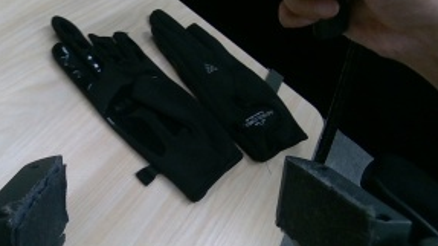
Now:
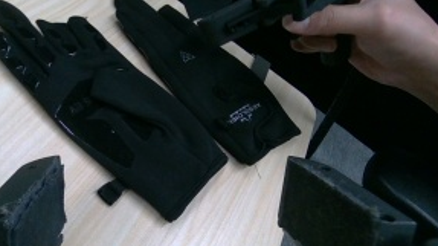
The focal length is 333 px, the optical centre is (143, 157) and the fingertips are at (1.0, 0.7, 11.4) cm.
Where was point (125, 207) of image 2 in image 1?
[158, 188]
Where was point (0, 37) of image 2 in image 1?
[60, 47]
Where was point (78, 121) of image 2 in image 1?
[121, 117]
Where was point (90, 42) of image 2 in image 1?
[131, 53]
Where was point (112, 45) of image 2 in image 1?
[147, 56]
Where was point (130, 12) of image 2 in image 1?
[163, 29]
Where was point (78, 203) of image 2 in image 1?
[121, 182]
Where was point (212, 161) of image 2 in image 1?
[230, 156]
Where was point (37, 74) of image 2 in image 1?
[89, 77]
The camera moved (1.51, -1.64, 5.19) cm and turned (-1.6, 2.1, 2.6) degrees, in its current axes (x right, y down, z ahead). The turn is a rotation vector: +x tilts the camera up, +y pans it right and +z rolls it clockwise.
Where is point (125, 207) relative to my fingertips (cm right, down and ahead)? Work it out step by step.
Same point in image 1: (158, 188)
Lens distortion: small
With the camera's turn undone = (158, 188) rotated by (1.6, -2.1, -2.6) degrees = (147, 178)
Disparity in y = 178 − 207 = -29 px
Pixels from centre = 178 − 157 = 21 px
Depth = (focal length × move down − pixels from centre × move ahead) ÷ disparity = (333 × (-1.64) − 21 × 5.19) ÷ (-29) = (-546.12 − 108.99) ÷ (-29) = -655.11 ÷ (-29) = 22.6 cm
Right of the camera = (x − centre x) × depth ÷ focal length = (125 − 143) × 22.6 ÷ 333 = -1.2 cm
Down from the camera = (y − centre y) × depth ÷ focal length = (207 − 157) × 22.6 ÷ 333 = 3.4 cm
From the fingertips = (right, down, depth) − fingertips = (-1.2, 3.4, 22.6) − (1.0, 0.7, 11.4) = (-2.2, 2.7, 11.2) cm
Between the fingers? no
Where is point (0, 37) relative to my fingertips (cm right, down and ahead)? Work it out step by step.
Same point in image 1: (60, 47)
Lens distortion: small
With the camera's turn undone = (60, 47) rotated by (1.6, -2.1, -2.6) degrees = (41, 40)
Disparity in x = 41 − 0 = 41 px
Pixels from centre = 41 − 143 = -102 px
Depth = (focal length × move right − pixels from centre × move ahead) ÷ disparity = (333 × 1.51 − (-102) × 5.19) ÷ 41 = (502.83 − (-529.38)) ÷ 41 = 1032.21 ÷ 41 = 25.2 cm
Right of the camera = (x − centre x) × depth ÷ focal length = (0 − 143) × 25.2 ÷ 333 = -10.8 cm
Down from the camera = (y − centre y) × depth ÷ focal length = (37 − 157) × 25.2 ÷ 333 = -9.1 cm
From the fingertips = (right, down, depth) − fingertips = (-10.8, -9.1, 25.2) − (1.0, 0.7, 11.4) = (-11.8, -9.8, 13.8) cm
Between the fingers? no
